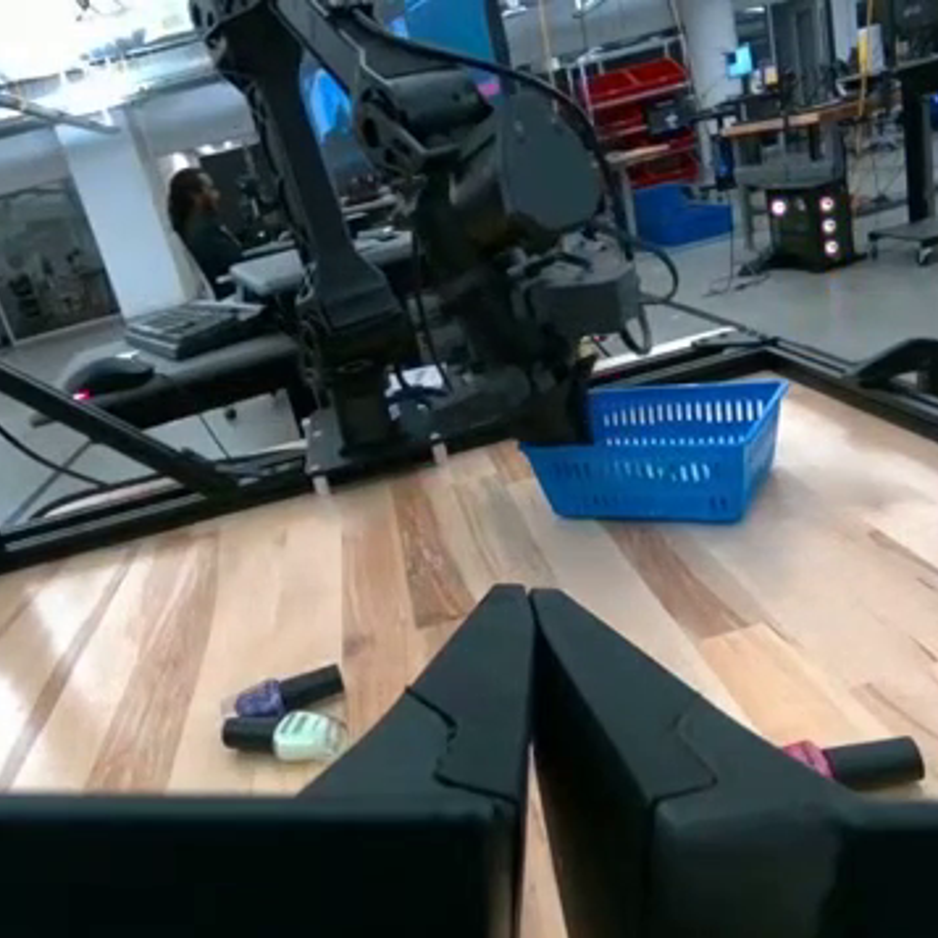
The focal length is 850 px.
What's the planar correction from the current tool axis to the black cap located at (308, 687), in inches? Use a full sentence.
The end effector points straight at the black cap located at (308, 687) after shifting 3.3 inches to the left and 7.9 inches down.

Relative to the hand, does the blue basket located at (676, 461) fall on the left or right? Use a full sentence.
Measured against the claw, the blue basket located at (676, 461) lies right.

